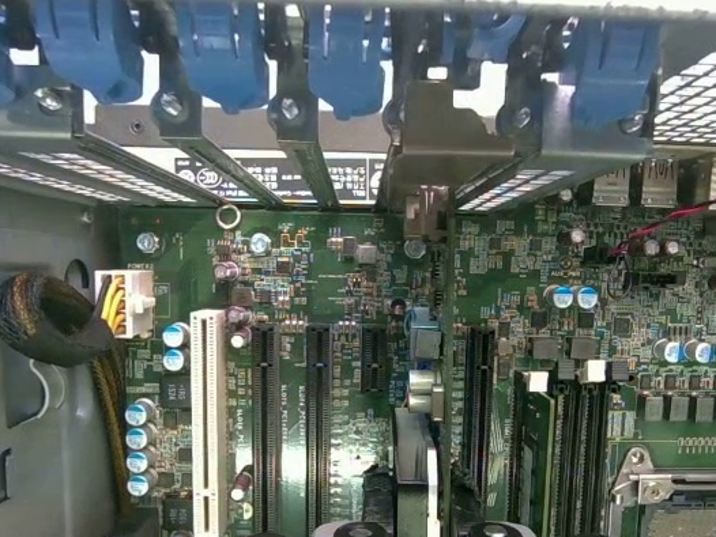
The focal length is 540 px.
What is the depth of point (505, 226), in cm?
20.5
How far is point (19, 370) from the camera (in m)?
0.153
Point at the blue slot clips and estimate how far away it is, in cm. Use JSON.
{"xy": [226, 50], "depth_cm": 7.8}
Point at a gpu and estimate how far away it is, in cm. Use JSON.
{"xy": [415, 492], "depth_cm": 13.2}
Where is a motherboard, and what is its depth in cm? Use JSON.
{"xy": [605, 329], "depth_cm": 21.1}
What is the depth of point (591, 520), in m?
0.216
